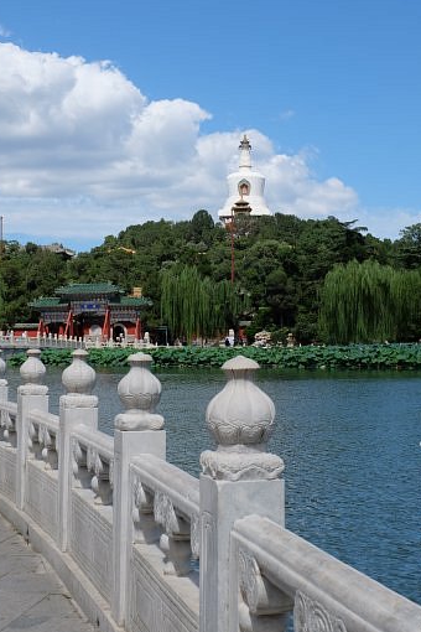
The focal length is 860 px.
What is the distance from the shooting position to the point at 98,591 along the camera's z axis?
4.09 meters

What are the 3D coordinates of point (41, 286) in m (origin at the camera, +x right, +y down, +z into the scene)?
(-12.13, -2.09, 61.59)

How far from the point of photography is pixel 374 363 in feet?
124

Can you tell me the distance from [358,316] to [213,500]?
38416 mm

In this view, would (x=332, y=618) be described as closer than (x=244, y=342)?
Yes

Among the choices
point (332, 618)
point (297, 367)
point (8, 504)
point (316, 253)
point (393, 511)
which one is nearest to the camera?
point (332, 618)

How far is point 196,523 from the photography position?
2766 mm

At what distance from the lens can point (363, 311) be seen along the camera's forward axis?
40166 mm

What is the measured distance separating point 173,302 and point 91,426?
1805 inches

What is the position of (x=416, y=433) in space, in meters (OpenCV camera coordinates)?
(3.68, 2.09, 15.34)

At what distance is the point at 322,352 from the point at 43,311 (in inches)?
957

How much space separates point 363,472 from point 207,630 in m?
9.06

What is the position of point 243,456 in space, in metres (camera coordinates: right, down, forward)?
(0.09, 0.39, 2.38)

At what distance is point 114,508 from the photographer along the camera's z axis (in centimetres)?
384

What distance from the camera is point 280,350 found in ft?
136

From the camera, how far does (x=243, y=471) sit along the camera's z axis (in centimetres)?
237

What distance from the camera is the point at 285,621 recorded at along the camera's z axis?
2289 mm

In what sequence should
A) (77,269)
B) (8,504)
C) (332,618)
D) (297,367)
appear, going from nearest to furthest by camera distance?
1. (332,618)
2. (8,504)
3. (297,367)
4. (77,269)

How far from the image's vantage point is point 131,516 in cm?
363

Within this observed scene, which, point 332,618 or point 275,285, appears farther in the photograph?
point 275,285

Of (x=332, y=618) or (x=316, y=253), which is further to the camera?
(x=316, y=253)

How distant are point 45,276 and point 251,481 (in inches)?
2410

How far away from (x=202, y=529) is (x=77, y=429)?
2413 millimetres
